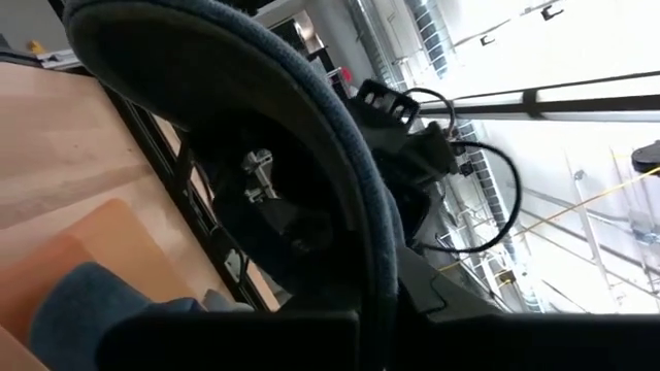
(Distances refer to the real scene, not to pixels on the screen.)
measured distance pixel (266,48) to pixel (353,27): 205.7 in
camera-to-pixel (400,301) distance: 2.7 in
farther object (pixel (266,48) | pixel (47,40)): Pixel (47,40)
pixel (400,301) / pixel (47,40) distance: 25.4 in
